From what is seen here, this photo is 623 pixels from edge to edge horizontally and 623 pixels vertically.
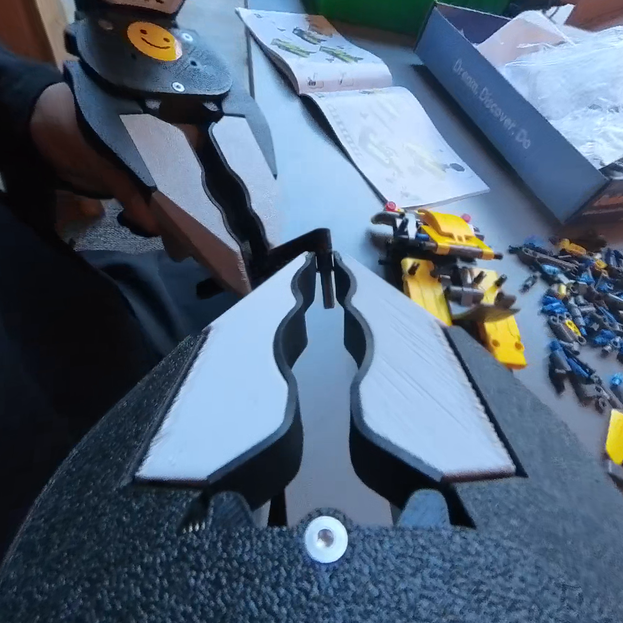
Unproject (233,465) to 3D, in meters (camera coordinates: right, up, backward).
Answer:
(-0.013, -0.026, -0.067)

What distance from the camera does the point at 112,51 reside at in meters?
0.177

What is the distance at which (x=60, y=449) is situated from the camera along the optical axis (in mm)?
177

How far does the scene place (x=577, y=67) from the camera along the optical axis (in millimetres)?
375

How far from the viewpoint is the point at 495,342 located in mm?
229

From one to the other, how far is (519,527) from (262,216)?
0.529 feet

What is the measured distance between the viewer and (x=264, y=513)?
190mm

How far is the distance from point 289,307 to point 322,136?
12.29 inches

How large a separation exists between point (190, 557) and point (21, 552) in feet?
0.084

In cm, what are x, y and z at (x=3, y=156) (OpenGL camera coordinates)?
(-20.7, 10.7, -26.5)

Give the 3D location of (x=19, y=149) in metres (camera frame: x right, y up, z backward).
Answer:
(-0.190, 0.108, -0.255)

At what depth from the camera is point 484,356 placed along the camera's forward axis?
0.286 feet

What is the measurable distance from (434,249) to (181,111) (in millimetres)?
165

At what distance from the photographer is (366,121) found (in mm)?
379

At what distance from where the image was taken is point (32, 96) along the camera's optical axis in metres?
0.232

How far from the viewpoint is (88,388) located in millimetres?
208

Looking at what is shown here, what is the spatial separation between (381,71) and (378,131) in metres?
0.110
